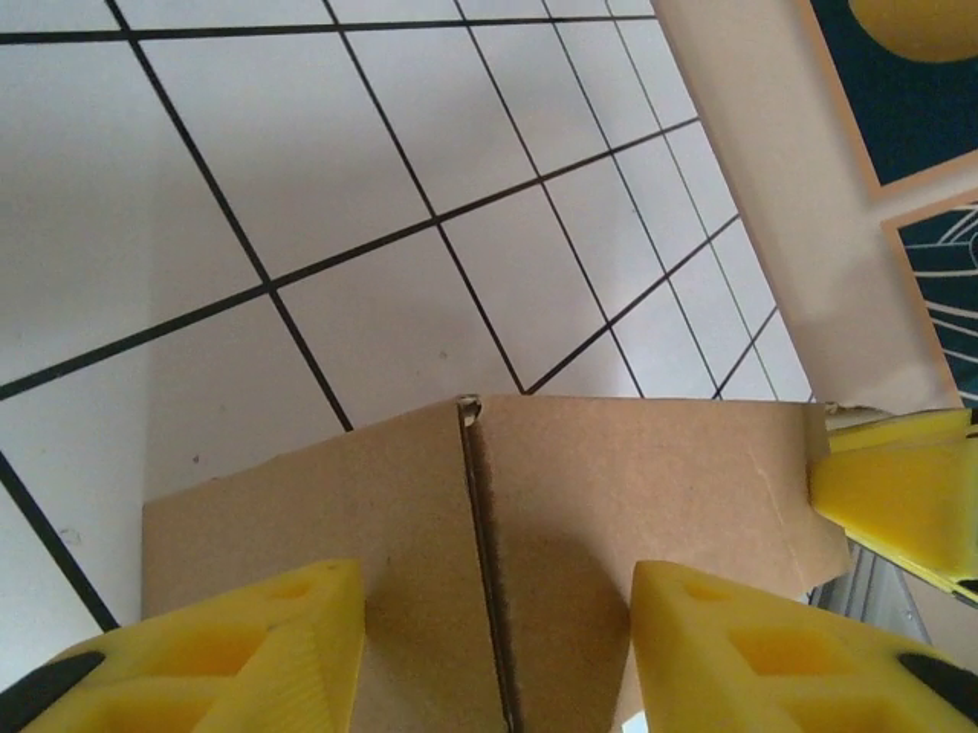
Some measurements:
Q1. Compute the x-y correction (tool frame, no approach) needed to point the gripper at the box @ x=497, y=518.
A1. right 0.000 metres, then up 0.019 metres

